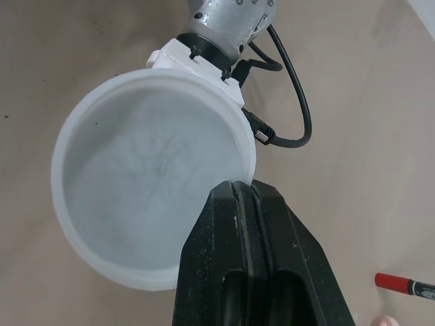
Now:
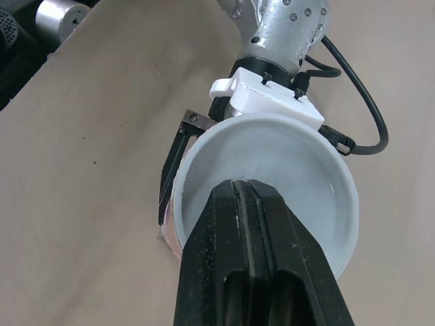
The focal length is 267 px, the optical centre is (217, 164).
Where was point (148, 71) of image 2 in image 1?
[83, 28]
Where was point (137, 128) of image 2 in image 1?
[62, 88]
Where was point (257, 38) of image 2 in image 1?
[201, 14]
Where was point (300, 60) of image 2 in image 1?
[241, 46]
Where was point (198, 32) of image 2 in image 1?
out of view
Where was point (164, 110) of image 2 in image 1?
[97, 75]
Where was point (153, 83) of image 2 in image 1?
[88, 43]
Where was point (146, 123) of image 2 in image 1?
[73, 86]
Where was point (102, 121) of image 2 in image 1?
[18, 73]
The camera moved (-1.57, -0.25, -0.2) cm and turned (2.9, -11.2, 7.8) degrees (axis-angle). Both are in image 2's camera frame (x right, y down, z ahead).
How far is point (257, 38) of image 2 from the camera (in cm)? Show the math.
In image 1: (201, 14)
Lens distortion: small
Corrected for the turn = (201, 14) rotated by (-2.9, 11.2, -7.8) degrees = (234, 31)
Parallax in x = 234 - 257 = -23 px
Pixels from centre = 234 - 217 = 17 px
Depth = (focal length * move right - pixels from centre * move ahead) / parallax = (267 * (-1.57) - 17 * (-0.2)) / (-23) = (-419.19 - (-3.4)) / (-23) = -415.79 / (-23) = 18.1 cm
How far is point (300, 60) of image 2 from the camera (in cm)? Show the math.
In image 1: (241, 46)
Lens distortion: small
Corrected for the turn = (241, 46) rotated by (-2.9, 11.2, -7.8) degrees = (278, 53)
Parallax in x = 278 - 300 = -22 px
Pixels from centre = 278 - 217 = 61 px
Depth = (focal length * move right - pixels from centre * move ahead) / parallax = (267 * (-1.57) - 61 * (-0.2)) / (-22) = (-419.19 - (-12.2)) / (-22) = -406.99 / (-22) = 18.5 cm
